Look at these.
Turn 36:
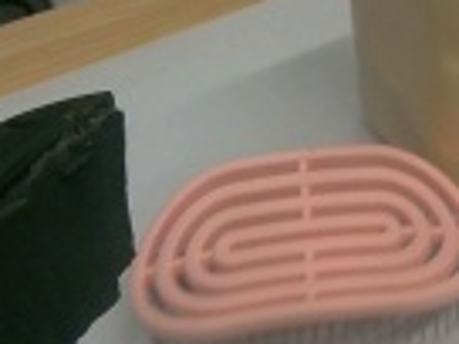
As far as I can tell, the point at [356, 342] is 25.1 cm from the camera.
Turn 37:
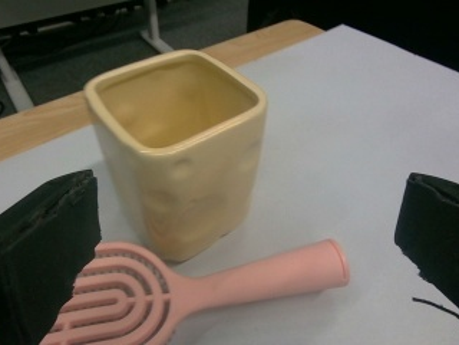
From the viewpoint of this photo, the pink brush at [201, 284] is 18.7 cm away.
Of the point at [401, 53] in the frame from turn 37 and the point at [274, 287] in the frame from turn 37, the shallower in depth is the point at [274, 287] in the frame from turn 37.
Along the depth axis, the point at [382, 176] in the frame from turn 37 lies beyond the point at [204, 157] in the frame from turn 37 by 13.8 cm.
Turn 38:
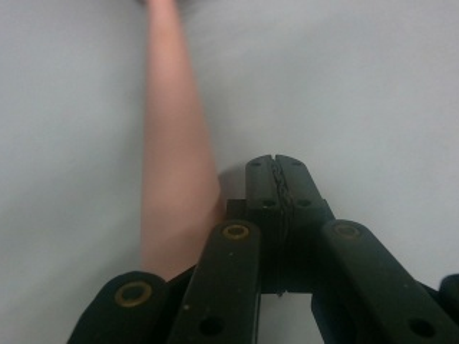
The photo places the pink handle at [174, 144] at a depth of 9.7 cm.
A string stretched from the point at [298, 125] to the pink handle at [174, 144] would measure 4.8 cm.
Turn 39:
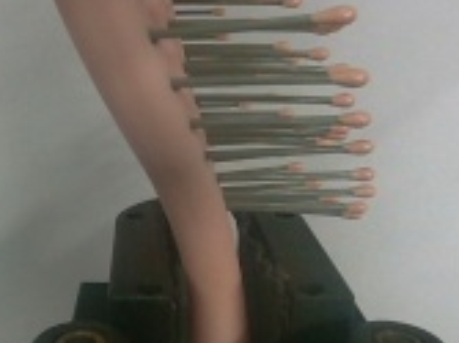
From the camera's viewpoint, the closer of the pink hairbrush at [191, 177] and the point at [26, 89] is the pink hairbrush at [191, 177].
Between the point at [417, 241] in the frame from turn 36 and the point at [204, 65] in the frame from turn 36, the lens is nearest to the point at [417, 241] in the frame from turn 36.
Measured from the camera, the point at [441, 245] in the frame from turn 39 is 15.0 cm away.
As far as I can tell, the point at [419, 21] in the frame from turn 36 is 23.2 cm from the camera.
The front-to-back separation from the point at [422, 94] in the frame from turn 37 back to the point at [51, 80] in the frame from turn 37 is 104.3 cm.
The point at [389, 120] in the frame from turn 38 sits 11.6 cm from the camera.
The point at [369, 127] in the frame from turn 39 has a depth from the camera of 15.5 cm.
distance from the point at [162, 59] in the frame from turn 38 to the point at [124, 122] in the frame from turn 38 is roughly 3.0 cm
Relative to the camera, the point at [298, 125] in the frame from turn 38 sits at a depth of 11.7 cm.
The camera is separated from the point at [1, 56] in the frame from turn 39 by 15.2 cm.
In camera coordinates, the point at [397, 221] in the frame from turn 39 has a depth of 15.0 cm.
